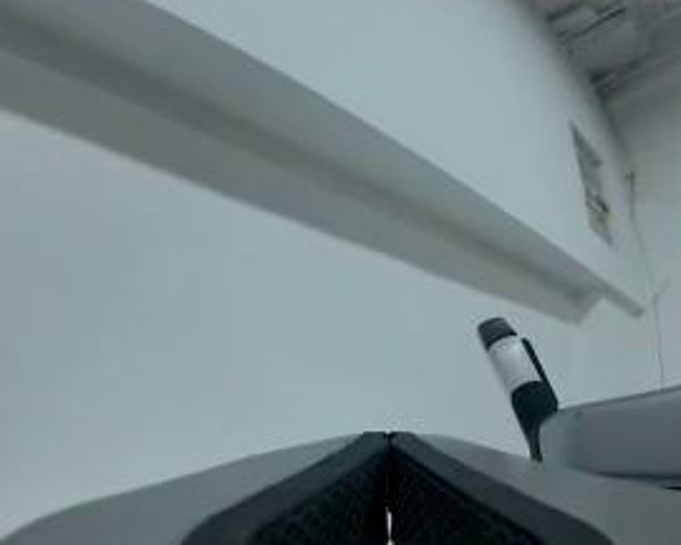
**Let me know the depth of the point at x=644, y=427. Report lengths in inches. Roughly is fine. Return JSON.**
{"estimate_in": 4}

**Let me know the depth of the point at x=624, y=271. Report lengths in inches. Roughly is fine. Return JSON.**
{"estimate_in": 50}

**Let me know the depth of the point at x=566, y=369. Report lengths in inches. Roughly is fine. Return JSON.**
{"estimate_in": 44}

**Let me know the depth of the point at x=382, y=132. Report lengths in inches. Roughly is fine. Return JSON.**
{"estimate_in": 25}

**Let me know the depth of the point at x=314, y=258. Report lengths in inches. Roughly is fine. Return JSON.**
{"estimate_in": 27}

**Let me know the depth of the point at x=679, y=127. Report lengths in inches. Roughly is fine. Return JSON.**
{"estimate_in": 55}

